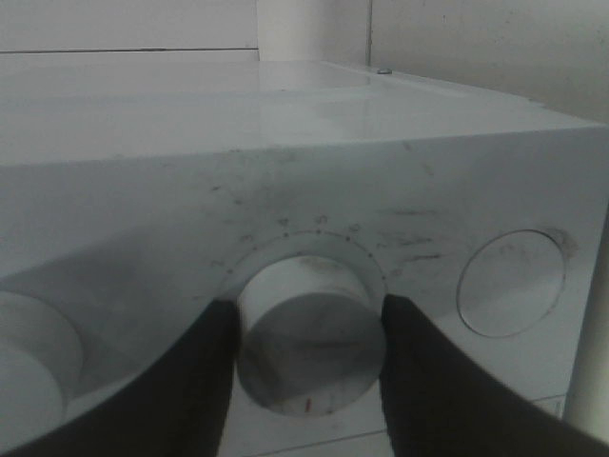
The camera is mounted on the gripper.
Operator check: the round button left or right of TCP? Right.
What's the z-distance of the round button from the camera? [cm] About 14.0 centimetres.
